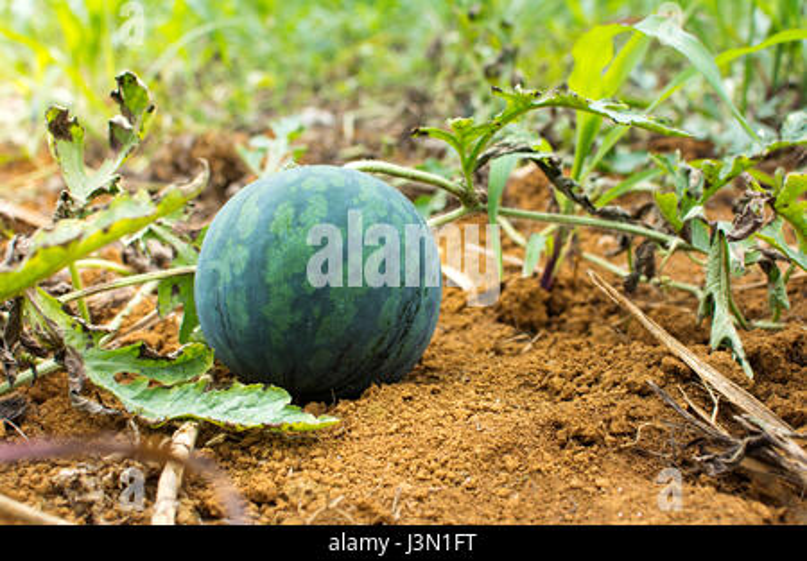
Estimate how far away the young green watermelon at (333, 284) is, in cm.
129.9
